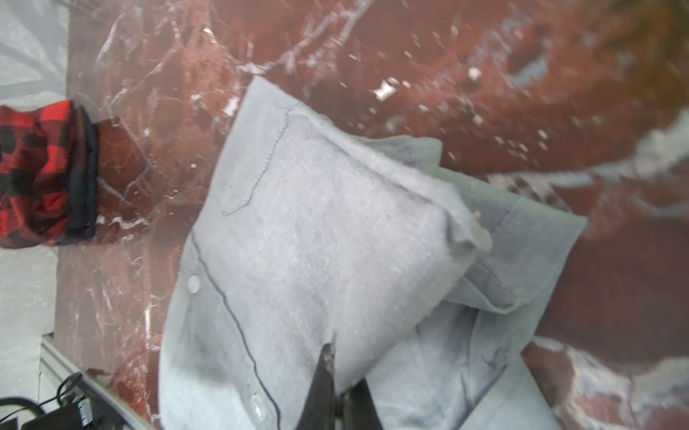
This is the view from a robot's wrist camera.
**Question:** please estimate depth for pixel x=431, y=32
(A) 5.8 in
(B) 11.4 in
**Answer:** A

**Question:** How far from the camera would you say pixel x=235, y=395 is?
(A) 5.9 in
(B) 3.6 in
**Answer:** A

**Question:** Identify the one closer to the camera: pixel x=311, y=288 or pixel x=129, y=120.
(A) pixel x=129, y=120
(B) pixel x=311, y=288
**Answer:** B

